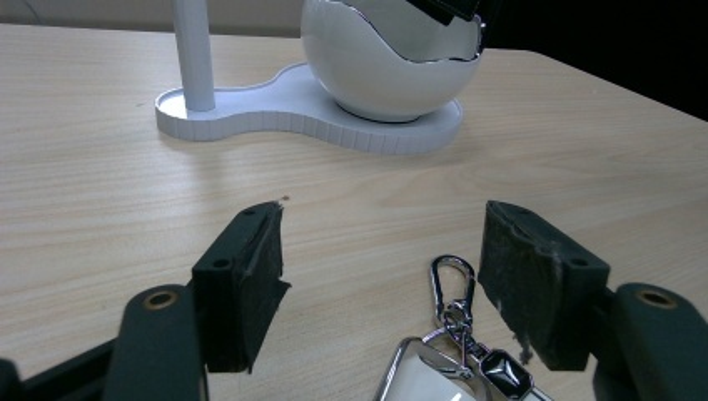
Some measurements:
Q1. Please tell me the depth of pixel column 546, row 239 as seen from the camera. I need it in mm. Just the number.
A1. 81

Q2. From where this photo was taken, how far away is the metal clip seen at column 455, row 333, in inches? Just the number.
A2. 5.8

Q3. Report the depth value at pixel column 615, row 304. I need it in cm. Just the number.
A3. 6.5

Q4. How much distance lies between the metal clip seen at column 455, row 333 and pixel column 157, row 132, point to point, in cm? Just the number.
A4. 22.1

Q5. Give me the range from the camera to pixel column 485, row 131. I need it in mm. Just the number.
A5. 340

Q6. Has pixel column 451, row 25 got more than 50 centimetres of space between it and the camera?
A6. no

